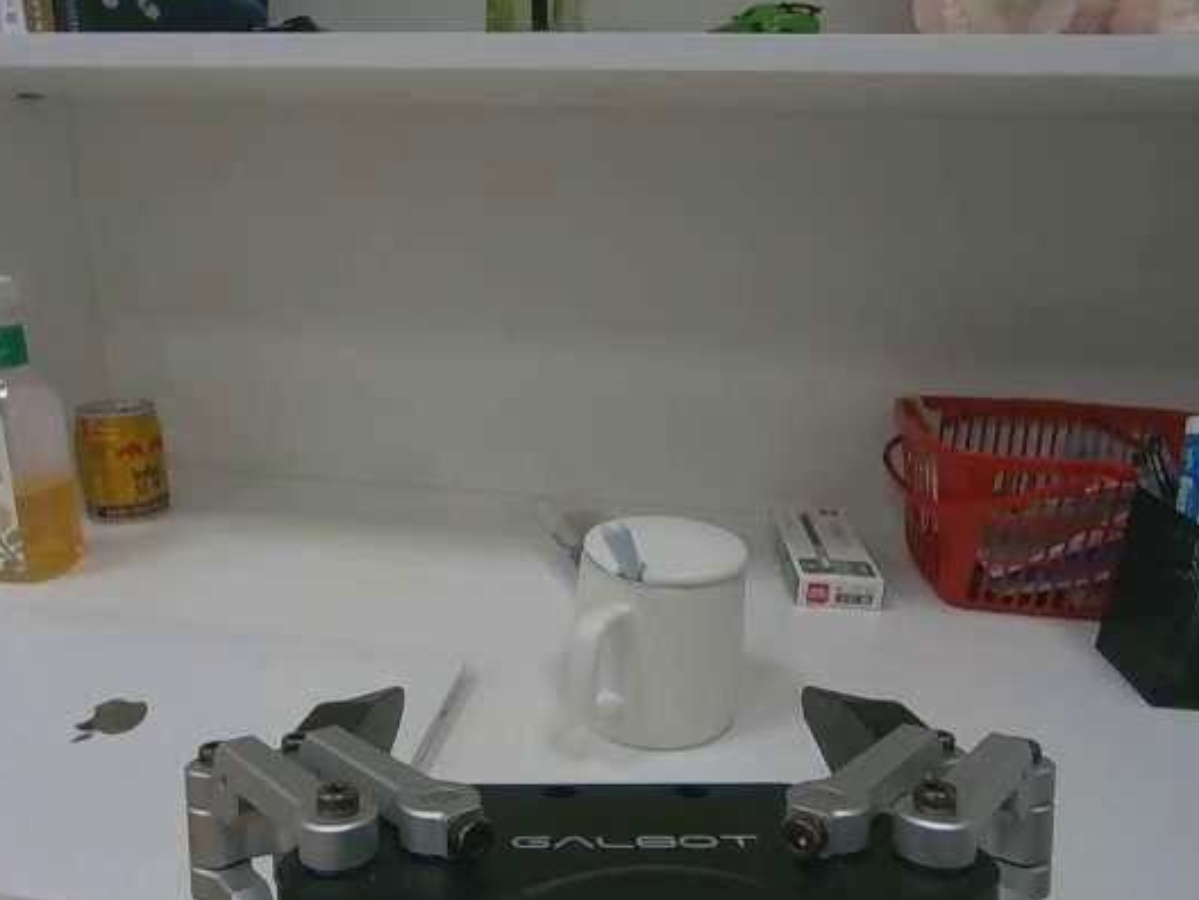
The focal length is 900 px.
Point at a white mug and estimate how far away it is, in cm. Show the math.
Pixel: (655, 630)
Edge pixels: (646, 748), (669, 517)
Size in the image = √((669 - 646)² + (748 - 517)²) = 232 px
Real size ≈ 12.0 cm
Depth = focal length × real size / size in the image = 900 × 12.0 / 232 = 46.6 cm
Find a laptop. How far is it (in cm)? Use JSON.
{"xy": [103, 714], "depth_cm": 44.8}
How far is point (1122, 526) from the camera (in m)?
0.57
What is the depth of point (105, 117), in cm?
76.2
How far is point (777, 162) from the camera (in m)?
0.69
